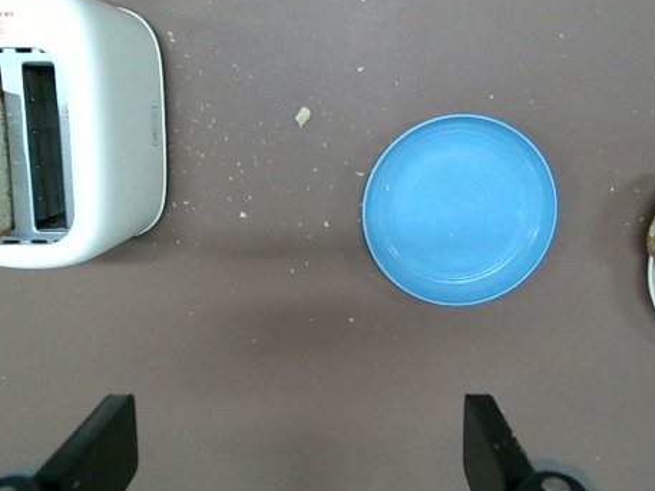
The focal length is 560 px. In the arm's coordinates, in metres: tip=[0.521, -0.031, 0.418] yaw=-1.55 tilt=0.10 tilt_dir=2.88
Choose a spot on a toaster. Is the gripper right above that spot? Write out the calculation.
Toaster: pixel (72, 60)
Spot straight below the gripper: (338, 182)
Gap right in the picture ≈ -0.191 m
Gap up in the picture ≈ 0.120 m
Picture right, in the arm's axes = (cos(yaw), sin(yaw)) = (cos(-1.55), sin(-1.55)) = (0.021, -1.000)
Picture up, in the arm's axes = (-sin(yaw), cos(yaw)) = (1.000, 0.021)
Move = gap right · picture right + gap up · picture up = -0.191 · (0.021, -1.000) + 0.120 · (1.000, 0.021) = (0.116, 0.194) m
Target = tip + move = (0.521, -0.031) + (0.116, 0.194) = (0.637, 0.163) m
Distance to move = √(0.116² + 0.194²) = 0.226 m
Lined up (within 0.02 m)? 0.226 ≥ 0.02, so no
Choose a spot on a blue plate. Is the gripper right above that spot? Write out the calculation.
Blue plate: pixel (462, 203)
Spot straight below the gripper: (338, 182)
Gap right in the picture ≈ 0.130 m
Gap up in the picture ≈ -0.025 m
Picture right, in the arm's axes = (cos(yaw), sin(yaw)) = (cos(-1.55), sin(-1.55)) = (0.021, -1.000)
Picture up, in the arm's axes = (-sin(yaw), cos(yaw)) = (1.000, 0.021)
Move = gap right · picture right + gap up · picture up = 0.130 · (0.021, -1.000) + (-0.025) · (1.000, 0.021) = (-0.022, -0.131) m
Target = tip + move = (0.521, -0.031) + (-0.022, -0.131) = (0.499, -0.162) m
Distance to move = √((-0.022)² + (-0.131)²) = 0.133 m
Lined up (within 0.02 m)? 0.133 ≥ 0.02, so no
